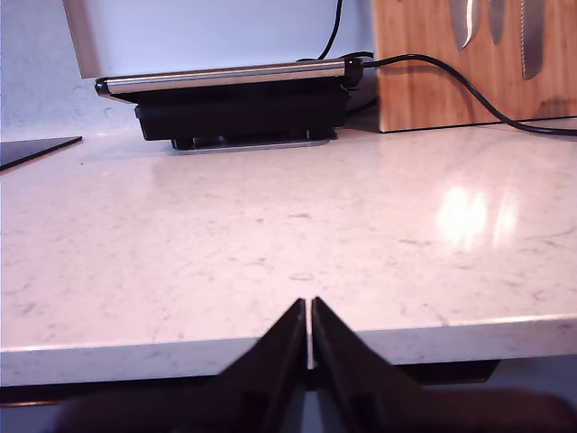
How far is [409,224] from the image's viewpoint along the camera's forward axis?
0.865 ft

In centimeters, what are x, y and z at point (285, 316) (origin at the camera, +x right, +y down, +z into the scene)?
(-0.4, 2.6, 11.6)

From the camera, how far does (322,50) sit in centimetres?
68.0

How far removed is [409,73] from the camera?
51.4cm

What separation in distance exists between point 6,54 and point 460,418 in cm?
85.0

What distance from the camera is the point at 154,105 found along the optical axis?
0.501 m

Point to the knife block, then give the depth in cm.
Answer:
(469,68), 50.9 cm

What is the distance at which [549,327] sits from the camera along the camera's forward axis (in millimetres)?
163

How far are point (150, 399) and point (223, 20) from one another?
708 mm

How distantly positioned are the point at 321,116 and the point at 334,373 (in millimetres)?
461

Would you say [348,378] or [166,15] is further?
[166,15]

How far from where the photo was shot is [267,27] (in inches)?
26.33

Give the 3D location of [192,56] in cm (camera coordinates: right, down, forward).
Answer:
(-17.6, -27.9, 67.8)

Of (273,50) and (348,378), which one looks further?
(273,50)

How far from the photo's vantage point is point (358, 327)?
169 millimetres

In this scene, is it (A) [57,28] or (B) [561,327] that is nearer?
(B) [561,327]

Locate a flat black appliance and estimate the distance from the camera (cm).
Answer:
[239,107], 50.5 cm

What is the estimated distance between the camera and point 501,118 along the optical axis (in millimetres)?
500

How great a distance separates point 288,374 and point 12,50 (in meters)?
0.807
